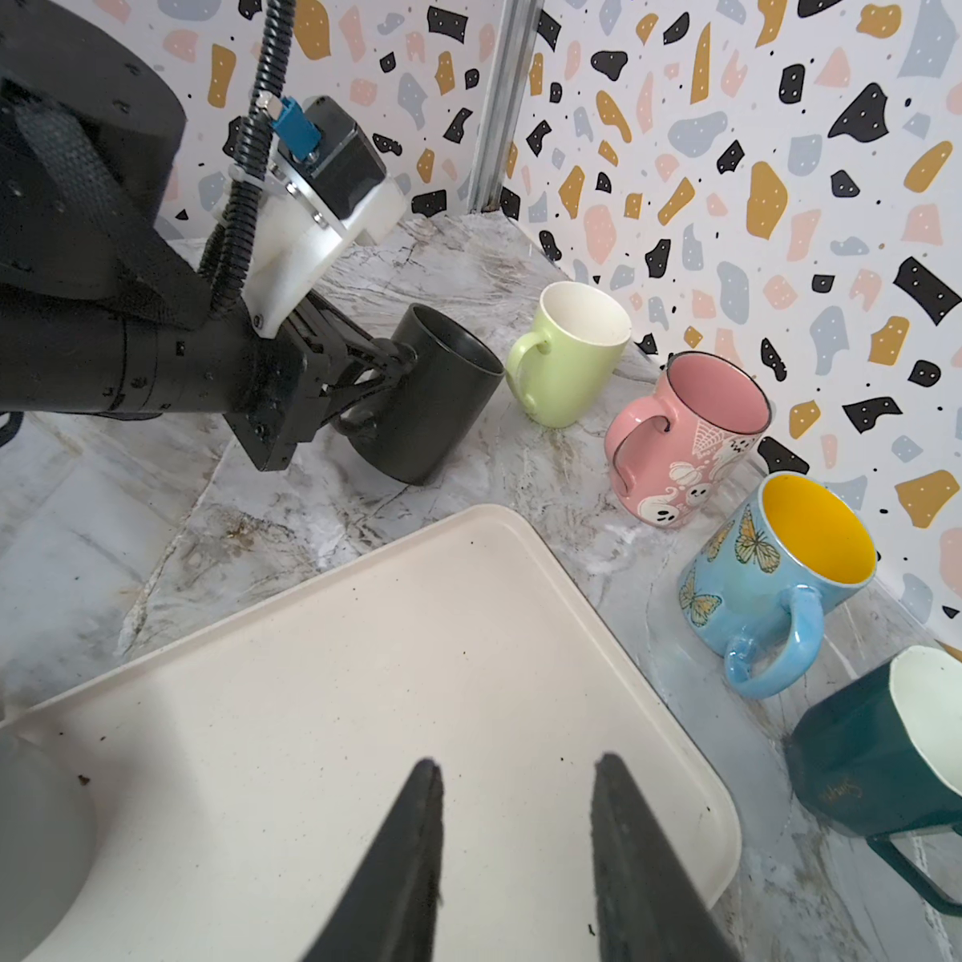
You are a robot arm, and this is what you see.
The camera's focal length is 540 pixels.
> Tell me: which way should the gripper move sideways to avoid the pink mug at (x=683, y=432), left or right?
Left.
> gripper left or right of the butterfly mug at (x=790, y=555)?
Left.
